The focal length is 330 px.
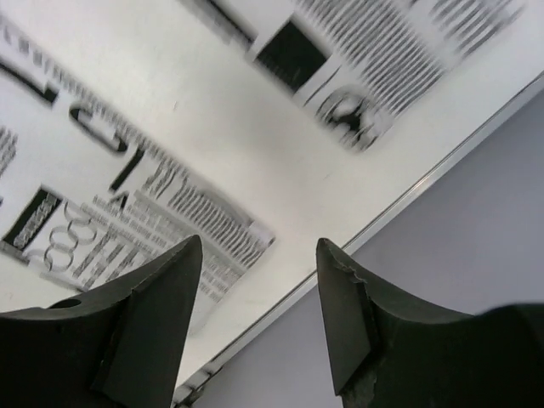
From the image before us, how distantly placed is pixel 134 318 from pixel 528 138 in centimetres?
27.0

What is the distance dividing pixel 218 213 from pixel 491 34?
206 millimetres

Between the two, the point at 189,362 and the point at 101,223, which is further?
the point at 189,362

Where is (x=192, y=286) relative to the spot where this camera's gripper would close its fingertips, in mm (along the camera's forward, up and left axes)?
(-17, -14, 25)

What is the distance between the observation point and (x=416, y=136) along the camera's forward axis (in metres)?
0.223

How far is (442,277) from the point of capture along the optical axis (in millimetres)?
233

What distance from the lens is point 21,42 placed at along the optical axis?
0.600 ft

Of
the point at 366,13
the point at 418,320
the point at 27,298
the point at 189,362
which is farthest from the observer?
the point at 189,362

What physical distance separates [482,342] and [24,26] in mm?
242

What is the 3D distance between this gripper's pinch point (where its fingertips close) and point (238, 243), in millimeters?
105

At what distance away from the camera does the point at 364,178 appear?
0.770 feet

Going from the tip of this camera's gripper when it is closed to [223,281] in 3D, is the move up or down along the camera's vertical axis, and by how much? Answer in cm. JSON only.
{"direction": "down", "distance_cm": 4.2}

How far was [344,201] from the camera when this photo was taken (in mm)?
242

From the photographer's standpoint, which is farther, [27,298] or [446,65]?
[27,298]

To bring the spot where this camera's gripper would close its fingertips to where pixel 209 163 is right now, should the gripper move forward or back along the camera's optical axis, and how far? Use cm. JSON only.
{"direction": "forward", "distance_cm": 7.2}

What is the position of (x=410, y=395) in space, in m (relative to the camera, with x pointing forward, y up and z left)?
(0.061, -0.034, -0.026)

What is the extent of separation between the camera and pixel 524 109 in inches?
8.84

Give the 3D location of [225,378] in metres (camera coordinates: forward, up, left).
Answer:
(0.341, -0.175, 0.048)

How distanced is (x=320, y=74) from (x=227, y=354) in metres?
0.264

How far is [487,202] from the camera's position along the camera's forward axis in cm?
23.5

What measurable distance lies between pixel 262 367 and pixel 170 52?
0.276 meters

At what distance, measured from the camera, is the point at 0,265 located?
0.817 feet

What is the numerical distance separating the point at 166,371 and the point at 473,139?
23.6 cm

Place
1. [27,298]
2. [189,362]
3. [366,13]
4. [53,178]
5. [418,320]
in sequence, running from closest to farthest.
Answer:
[418,320]
[366,13]
[53,178]
[27,298]
[189,362]

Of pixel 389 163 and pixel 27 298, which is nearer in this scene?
pixel 389 163

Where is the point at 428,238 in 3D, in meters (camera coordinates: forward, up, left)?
(0.254, -0.022, -0.120)

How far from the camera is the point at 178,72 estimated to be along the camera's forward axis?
195mm
